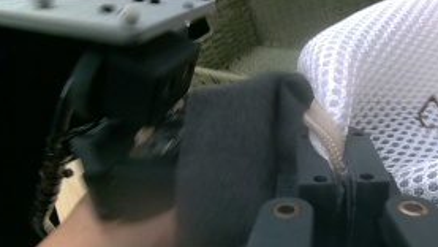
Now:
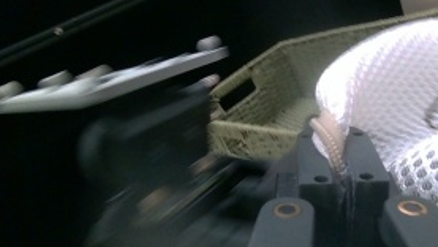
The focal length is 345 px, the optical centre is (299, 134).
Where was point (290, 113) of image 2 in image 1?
[245, 60]
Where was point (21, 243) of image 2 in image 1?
out of view
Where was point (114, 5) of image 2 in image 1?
out of view
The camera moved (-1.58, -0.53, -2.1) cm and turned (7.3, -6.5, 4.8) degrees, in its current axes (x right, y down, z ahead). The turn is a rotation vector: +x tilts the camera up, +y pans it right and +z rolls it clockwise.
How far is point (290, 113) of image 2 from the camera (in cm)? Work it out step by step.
Same point in image 1: (245, 60)
Lens distortion: small
With the camera's turn undone = (245, 60) rotated by (-7.3, 6.5, -4.8) degrees = (281, 109)
Disparity in x = 281 - 290 = -9 px, too small to triangulate
Estimated depth ~ 65.8 cm
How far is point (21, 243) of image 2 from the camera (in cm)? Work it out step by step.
Same point in image 1: out of view, so can't triangulate
Estimated depth ~ 108.3 cm
